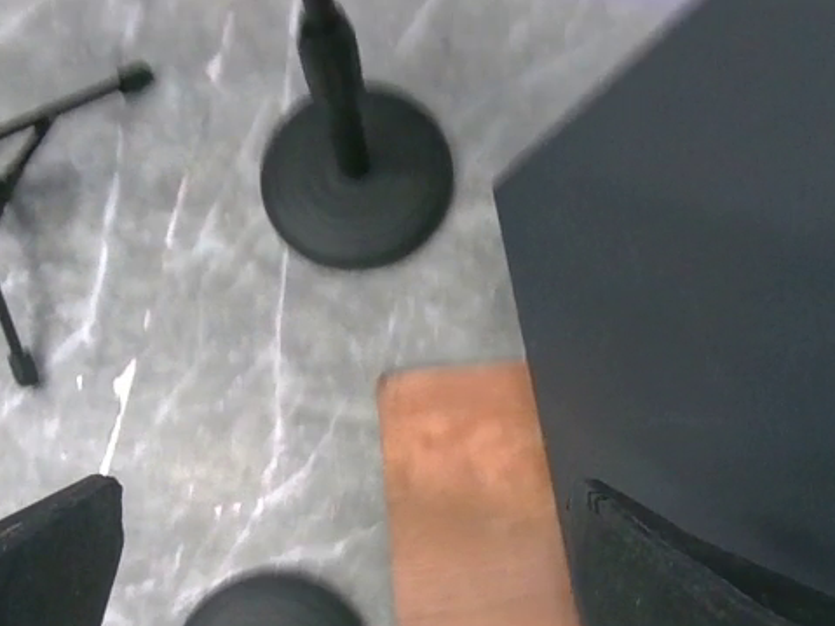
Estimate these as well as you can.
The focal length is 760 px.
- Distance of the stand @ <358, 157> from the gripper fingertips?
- 29.0 centimetres
